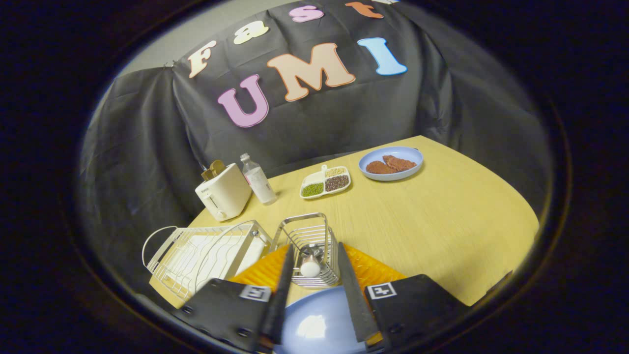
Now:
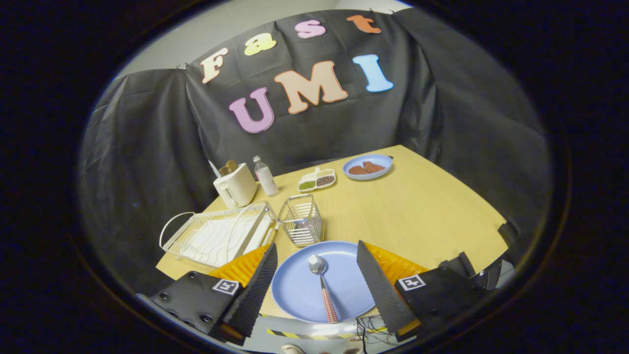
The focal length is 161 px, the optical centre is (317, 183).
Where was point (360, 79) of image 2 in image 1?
[368, 62]
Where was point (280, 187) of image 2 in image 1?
[278, 191]
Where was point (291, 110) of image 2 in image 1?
[288, 97]
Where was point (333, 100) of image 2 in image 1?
[339, 84]
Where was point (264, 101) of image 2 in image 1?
[256, 89]
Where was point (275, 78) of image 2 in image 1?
[268, 63]
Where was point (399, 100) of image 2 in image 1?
[416, 84]
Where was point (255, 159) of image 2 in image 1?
[243, 158]
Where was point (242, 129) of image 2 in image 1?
[232, 123]
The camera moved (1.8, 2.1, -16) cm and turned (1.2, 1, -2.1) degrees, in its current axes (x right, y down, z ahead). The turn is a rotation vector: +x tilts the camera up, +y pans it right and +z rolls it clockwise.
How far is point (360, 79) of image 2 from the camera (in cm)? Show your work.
Match in image 1: (368, 62)
Lens distortion: too large to triangulate
Estimated depth ~ 67.0 cm
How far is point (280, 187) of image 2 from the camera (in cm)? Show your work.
Match in image 1: (278, 191)
Lens distortion: small
With the camera's turn undone = (278, 191) rotated by (-1.2, -1, 2.1) degrees = (275, 193)
Parallax in y = 193 - 187 = 6 px, too small to triangulate
Estimated depth ~ 72.1 cm
